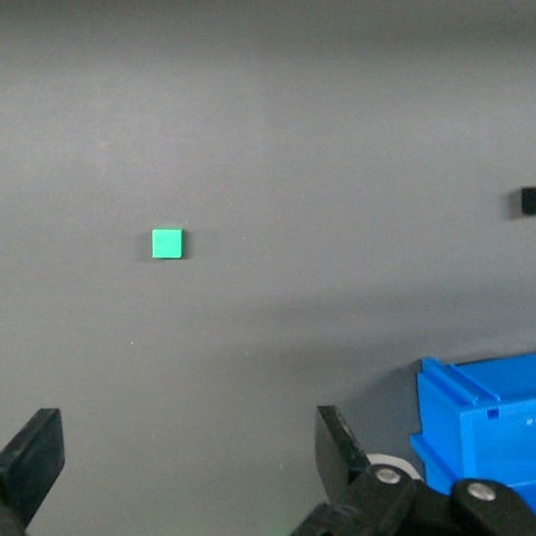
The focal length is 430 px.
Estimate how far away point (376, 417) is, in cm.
62.1
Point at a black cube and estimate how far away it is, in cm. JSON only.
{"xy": [534, 201], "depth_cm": 55.6}
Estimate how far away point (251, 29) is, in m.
0.53
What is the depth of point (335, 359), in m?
0.61
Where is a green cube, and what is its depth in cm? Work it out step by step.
Position in the image: (165, 241)
Opposite edges: (151, 243), (183, 243)
Size in the image = 183 - 151 = 32 px
Real size ~ 4.2 cm
Distance from the camera = focal length * real size / size in the image = 430 * 4.2 / 32 = 56.4 cm
